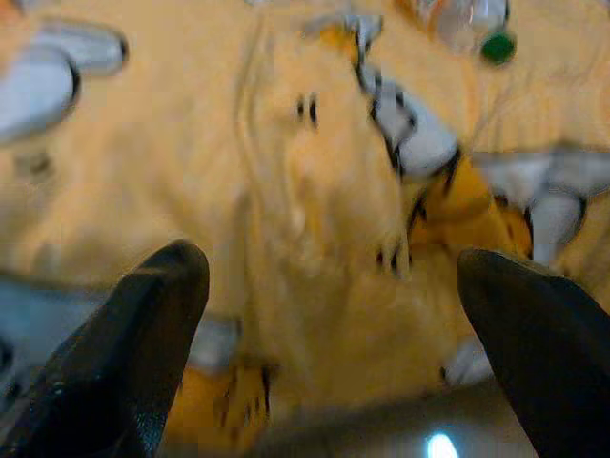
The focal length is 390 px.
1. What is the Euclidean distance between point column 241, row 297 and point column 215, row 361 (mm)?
Just about 60 mm.
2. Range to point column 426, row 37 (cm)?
41.0 cm from the camera.
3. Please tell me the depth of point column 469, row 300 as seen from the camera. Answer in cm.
Somewhere near 9.9 cm.
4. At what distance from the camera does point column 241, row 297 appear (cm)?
The camera is 30.2 cm from point column 241, row 297.
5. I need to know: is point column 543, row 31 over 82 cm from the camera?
no
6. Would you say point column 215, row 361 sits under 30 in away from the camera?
yes
